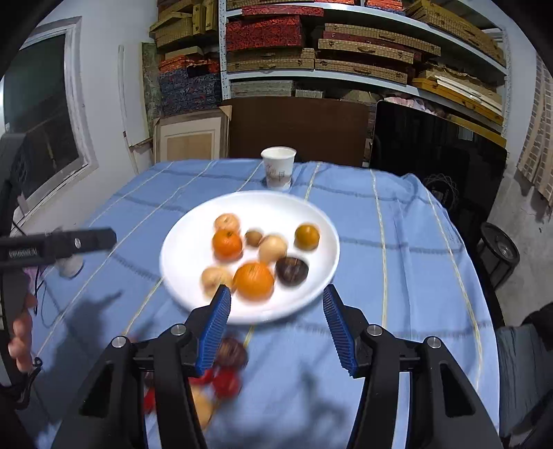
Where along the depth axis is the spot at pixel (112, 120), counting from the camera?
94.0 cm
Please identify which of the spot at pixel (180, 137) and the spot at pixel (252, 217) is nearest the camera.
the spot at pixel (252, 217)
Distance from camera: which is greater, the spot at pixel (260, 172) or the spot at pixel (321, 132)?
the spot at pixel (321, 132)
